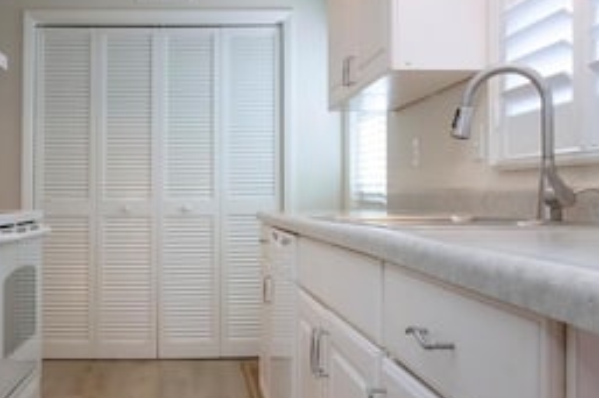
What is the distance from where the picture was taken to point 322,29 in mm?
4310

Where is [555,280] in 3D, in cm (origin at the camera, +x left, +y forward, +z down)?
(-21, 58, 7)

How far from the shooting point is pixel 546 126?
5.33 feet

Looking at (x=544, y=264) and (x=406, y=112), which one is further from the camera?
(x=406, y=112)

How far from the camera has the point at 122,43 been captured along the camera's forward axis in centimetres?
420

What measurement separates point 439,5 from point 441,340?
149cm

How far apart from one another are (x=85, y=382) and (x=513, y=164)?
264 cm

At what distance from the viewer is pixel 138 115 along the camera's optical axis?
421 cm

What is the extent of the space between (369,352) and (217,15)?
11.2 feet

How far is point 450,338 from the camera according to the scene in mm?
837

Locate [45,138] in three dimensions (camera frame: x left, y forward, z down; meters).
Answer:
(1.59, 4.13, -0.38)

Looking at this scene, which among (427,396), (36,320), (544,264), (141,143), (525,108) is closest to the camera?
(544,264)

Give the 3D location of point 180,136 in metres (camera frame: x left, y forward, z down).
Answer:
(0.75, 4.22, -0.39)

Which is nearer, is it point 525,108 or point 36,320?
point 525,108

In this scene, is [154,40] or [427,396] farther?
[154,40]

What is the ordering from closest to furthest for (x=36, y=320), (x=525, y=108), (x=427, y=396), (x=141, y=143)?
(x=427, y=396)
(x=525, y=108)
(x=36, y=320)
(x=141, y=143)

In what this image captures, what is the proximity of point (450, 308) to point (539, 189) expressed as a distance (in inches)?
37.5

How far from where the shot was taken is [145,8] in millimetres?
4196

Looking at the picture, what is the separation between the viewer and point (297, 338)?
199 centimetres

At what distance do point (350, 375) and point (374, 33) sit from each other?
4.49 feet

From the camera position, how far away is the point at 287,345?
2.16 meters

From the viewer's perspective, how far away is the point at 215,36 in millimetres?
4255

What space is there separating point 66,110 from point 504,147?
9.80 feet
